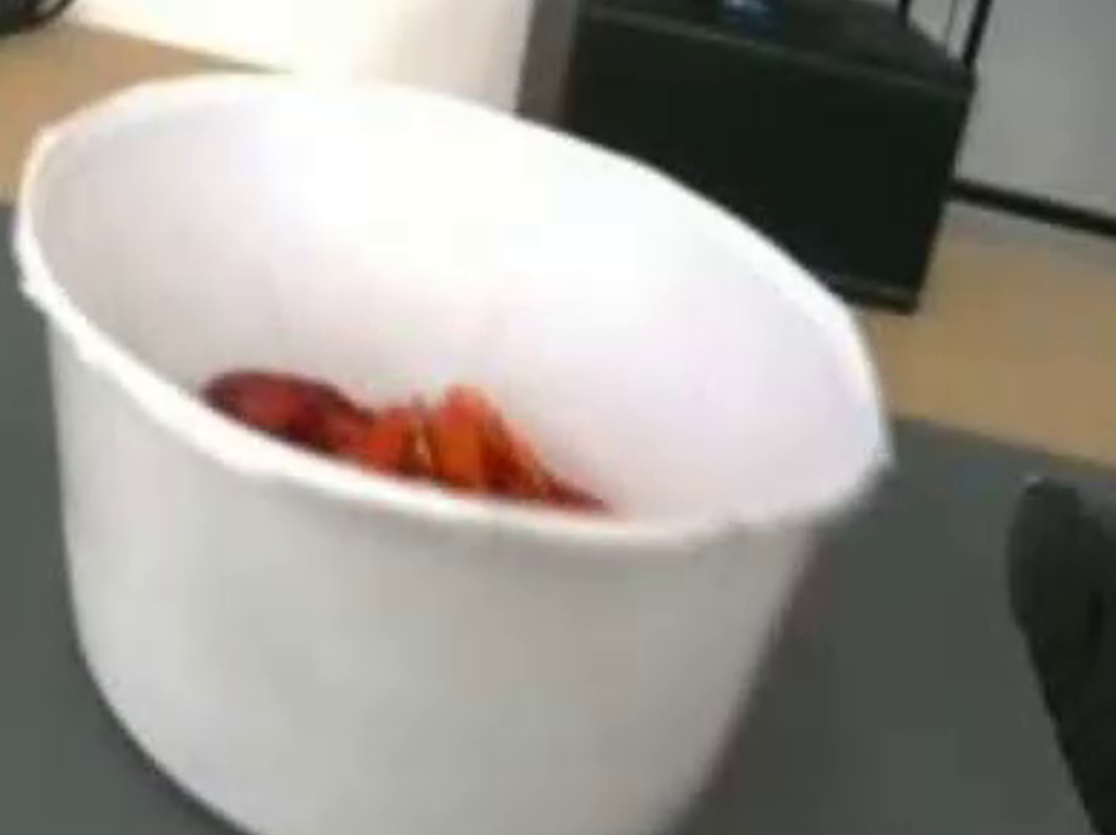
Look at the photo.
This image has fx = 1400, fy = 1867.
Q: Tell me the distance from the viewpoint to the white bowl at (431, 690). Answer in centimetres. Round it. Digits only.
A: 31
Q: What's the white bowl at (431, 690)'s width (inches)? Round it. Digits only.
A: 8
